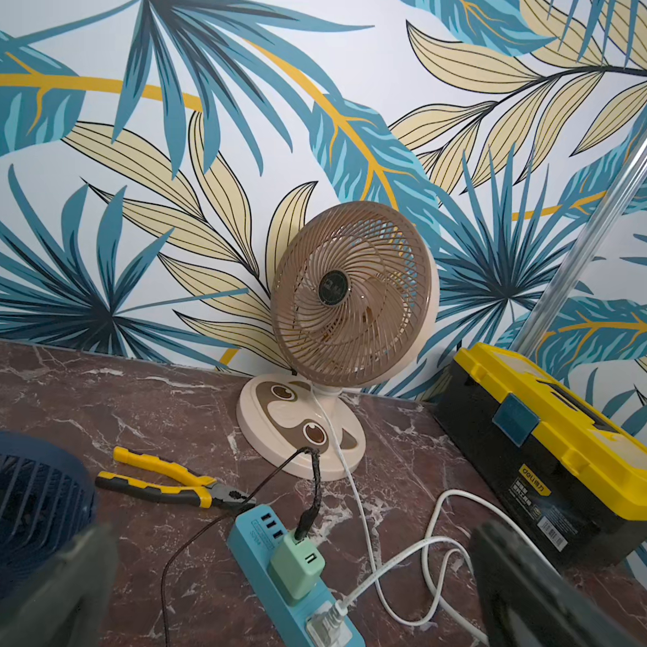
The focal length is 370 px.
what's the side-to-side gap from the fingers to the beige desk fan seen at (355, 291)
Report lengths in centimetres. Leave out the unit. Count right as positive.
8.3
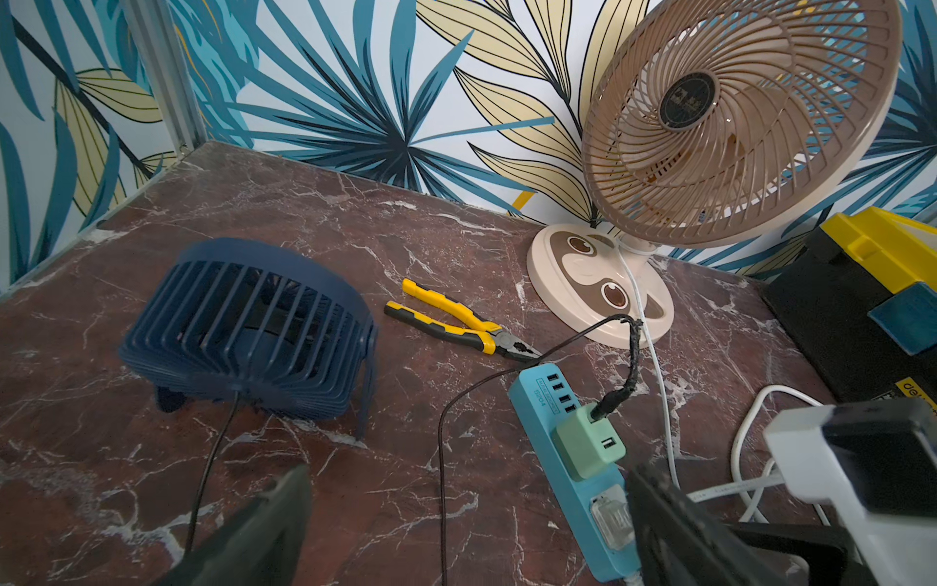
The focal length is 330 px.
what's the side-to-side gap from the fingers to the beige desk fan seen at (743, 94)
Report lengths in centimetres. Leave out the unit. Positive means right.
23.2
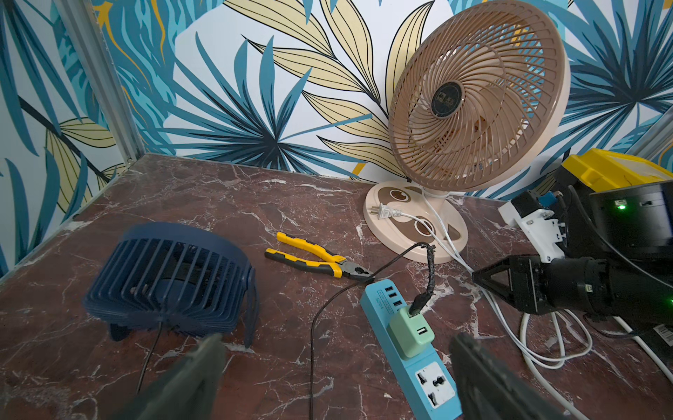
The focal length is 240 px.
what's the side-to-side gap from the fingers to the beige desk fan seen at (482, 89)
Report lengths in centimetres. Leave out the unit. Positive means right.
19.8
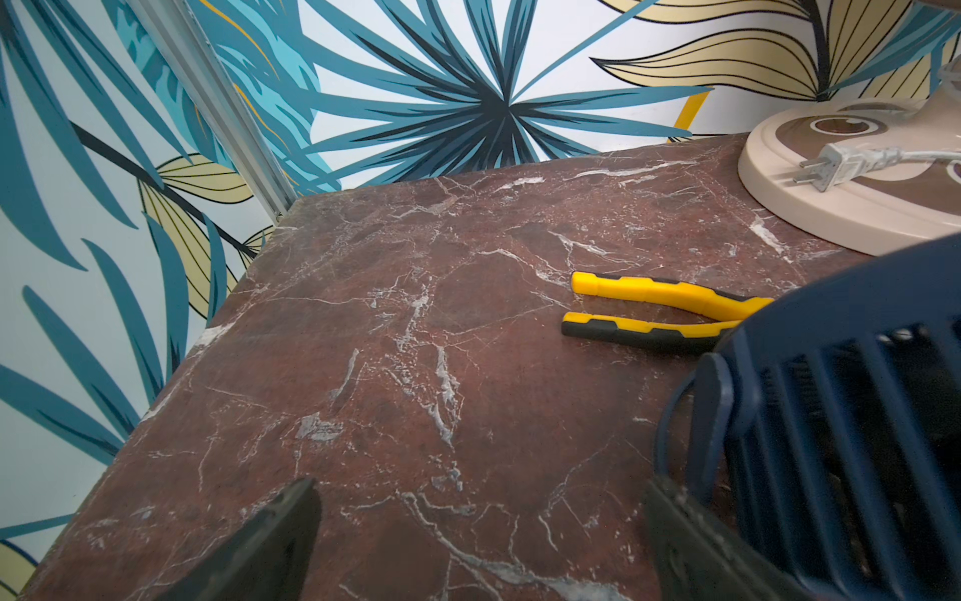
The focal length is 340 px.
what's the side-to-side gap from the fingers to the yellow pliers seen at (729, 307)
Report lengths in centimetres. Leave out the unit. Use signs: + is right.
15.3
